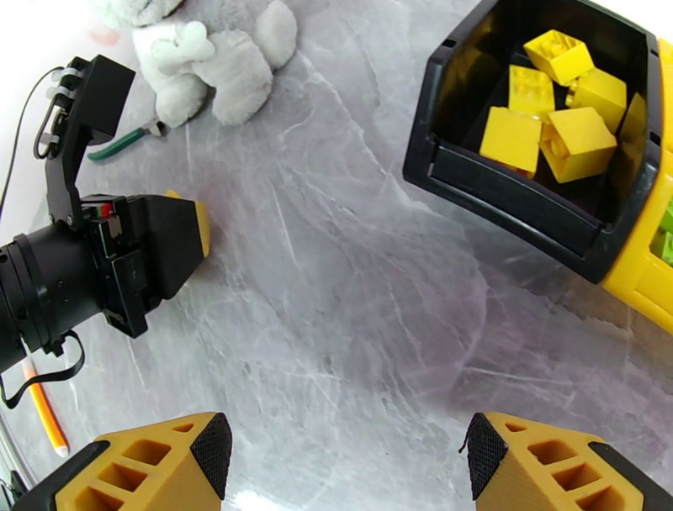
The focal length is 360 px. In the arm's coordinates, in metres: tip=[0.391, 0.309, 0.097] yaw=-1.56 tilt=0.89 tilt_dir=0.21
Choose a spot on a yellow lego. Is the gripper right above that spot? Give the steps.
Yellow lego: pixel (557, 54)
Going straight down, the gripper lands at: (391, 416)
Offset right in the picture ≈ 0.136 m
Offset up in the picture ≈ 0.201 m
Picture right, in the arm's axes = (cos(yaw), sin(yaw)) = (cos(-1.56), sin(-1.56)) = (0.011, -1.000)
Picture up, in the arm's axes = (-sin(yaw), cos(yaw)) = (1.000, 0.011)
Move = offset right × picture right + offset up × picture up = 0.136 × (0.011, -1.000) + 0.201 × (1.000, 0.011) = (0.202, -0.134) m
Goal = tip + move = (0.391, 0.309) + (0.202, -0.134) = (0.593, 0.175) m
Length of the move = √(0.202² + (-0.134)²) = 0.242 m
Lined up (within 0.02 m)? 0.242 ≥ 0.02, so no
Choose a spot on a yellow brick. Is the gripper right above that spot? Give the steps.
Yellow brick: pixel (578, 144)
Going straight down, the gripper lands at: (391, 416)
Offset right in the picture ≈ 0.120 m
Offset up in the picture ≈ 0.127 m
Picture right, in the arm's axes = (cos(yaw), sin(yaw)) = (cos(-1.56), sin(-1.56)) = (0.011, -1.000)
Picture up, in the arm's axes = (-sin(yaw), cos(yaw)) = (1.000, 0.011)
Move = offset right × picture right + offset up × picture up = 0.120 × (0.011, -1.000) + 0.127 × (1.000, 0.011) = (0.128, -0.119) m
Goal = tip + move = (0.391, 0.309) + (0.128, -0.119) = (0.519, 0.190) m
Length of the move = √(0.128² + (-0.119)²) = 0.175 m
Lined up (within 0.02 m)? 0.175 ≥ 0.02, so no
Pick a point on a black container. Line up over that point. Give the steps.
Black container: pixel (580, 220)
Going straight down, the gripper lands at: (391, 416)
Offset right in the picture ≈ 0.099 m
Offset up in the picture ≈ 0.077 m
Picture right, in the arm's axes = (cos(yaw), sin(yaw)) = (cos(-1.56), sin(-1.56)) = (0.011, -1.000)
Picture up, in the arm's axes = (-sin(yaw), cos(yaw)) = (1.000, 0.011)
Move = offset right × picture right + offset up × picture up = 0.099 × (0.011, -1.000) + 0.077 × (1.000, 0.011) = (0.078, -0.098) m
Goal = tip + move = (0.391, 0.309) + (0.078, -0.098) = (0.469, 0.211) m
Length of the move = √(0.078² + (-0.098)²) = 0.125 m
Lined up already (within 0.02 m)? 0.125 ≥ 0.02, so no
